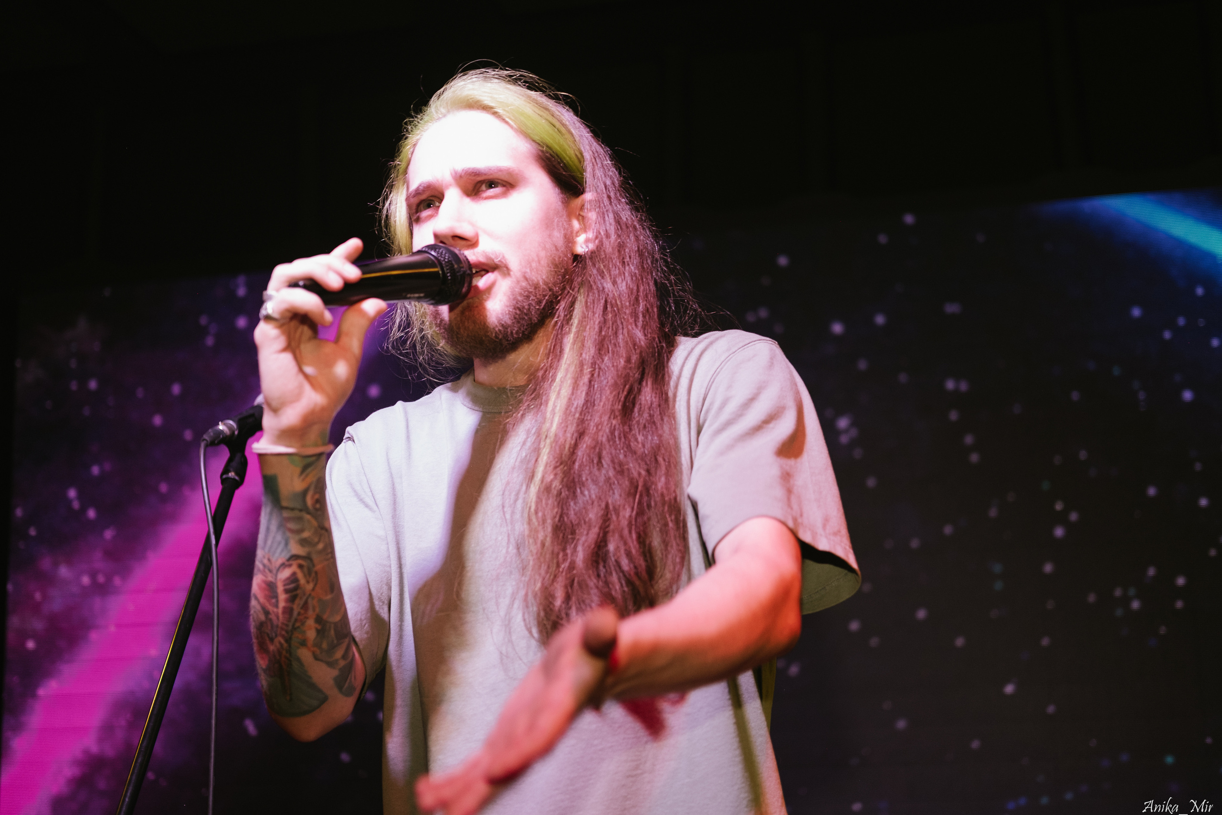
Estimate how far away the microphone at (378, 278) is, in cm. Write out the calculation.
Edge pixels: (292, 285), (470, 283)
Real size across the line of sight ≈ 14.3 cm
Apparent size = √((470 − 292)² + (285 − 283)²) = 178 px
Focal length ≈ 1800 px
Distance from the camera = focal length × real size ÷ apparent size = 1800 × 14.3 ÷ 178 = 144.6 cm
